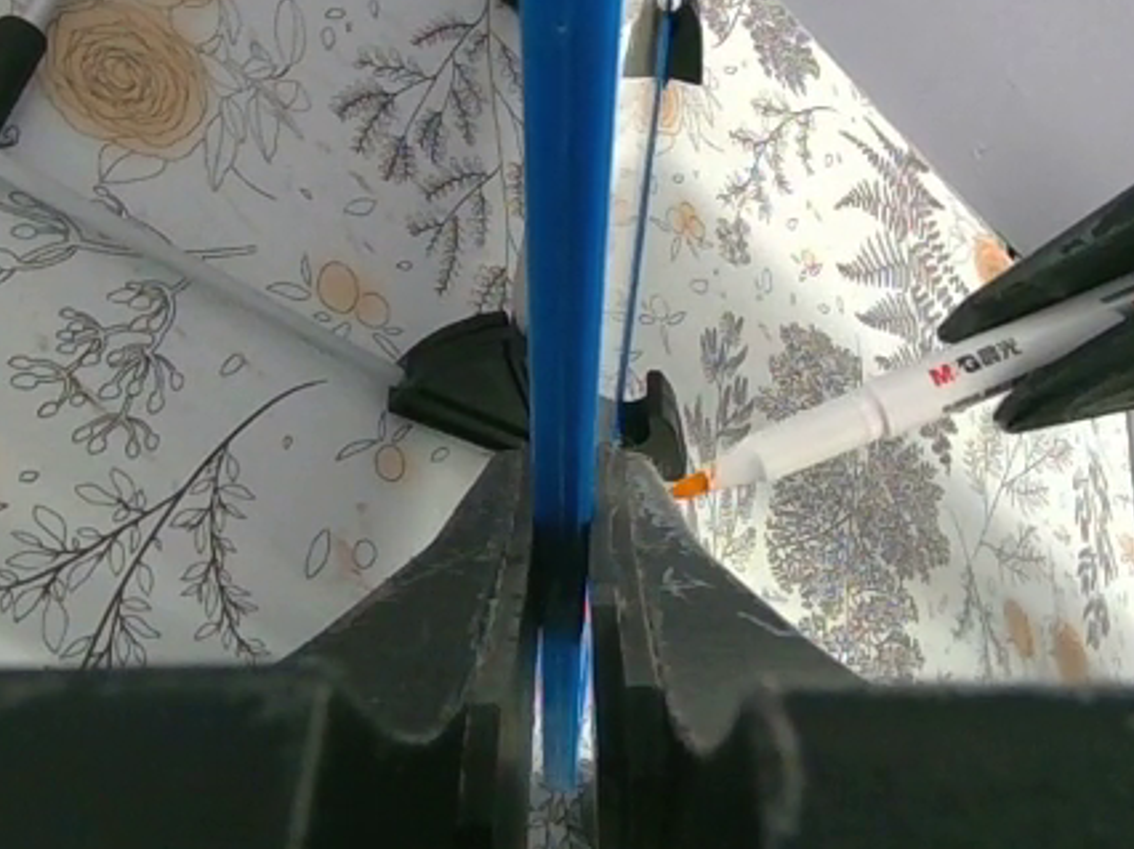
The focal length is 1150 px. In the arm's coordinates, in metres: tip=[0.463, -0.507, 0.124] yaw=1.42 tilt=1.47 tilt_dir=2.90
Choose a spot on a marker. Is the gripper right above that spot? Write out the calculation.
Marker: at (967, 371)
Where the gripper would land: (215, 650)
Gap right in the image ≈ 0.058 m
Gap up in the image ≈ 0.027 m
Image right, in the arm's axes = (cos(yaw), sin(yaw)) = (cos(1.42), sin(1.42)) = (0.150, 0.989)
Image up, in the arm's axes = (-sin(yaw), cos(yaw)) = (-0.989, 0.150)
Move = gap right × image right + gap up × image up = 0.058 × (0.150, 0.989) + 0.027 × (-0.989, 0.150) = (-0.018, 0.061) m
New position = tip + move = (0.463, -0.507) + (-0.018, 0.061) = (0.445, -0.446) m
Distance to move = √((-0.018)² + 0.061²) = 0.064 m
Lined up (within 0.02 m)? 0.064 ≥ 0.02, so no
